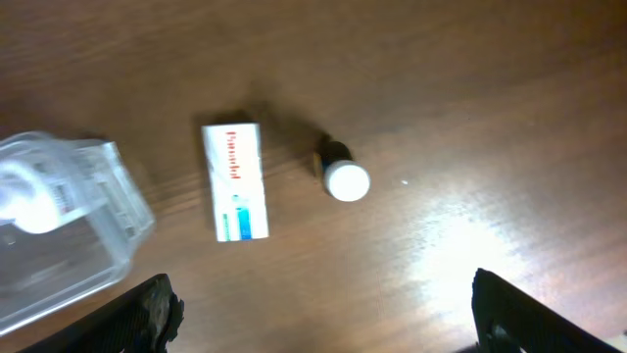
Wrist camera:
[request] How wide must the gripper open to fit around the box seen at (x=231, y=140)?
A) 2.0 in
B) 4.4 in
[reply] A)
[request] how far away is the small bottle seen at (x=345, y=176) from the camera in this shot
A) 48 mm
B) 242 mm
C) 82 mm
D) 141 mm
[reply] B)
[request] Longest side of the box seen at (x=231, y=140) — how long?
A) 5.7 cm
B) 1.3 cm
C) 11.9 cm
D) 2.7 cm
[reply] C)
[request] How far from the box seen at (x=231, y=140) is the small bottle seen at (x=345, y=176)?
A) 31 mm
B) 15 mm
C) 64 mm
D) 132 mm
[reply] D)
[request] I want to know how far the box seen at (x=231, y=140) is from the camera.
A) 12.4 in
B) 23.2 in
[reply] A)
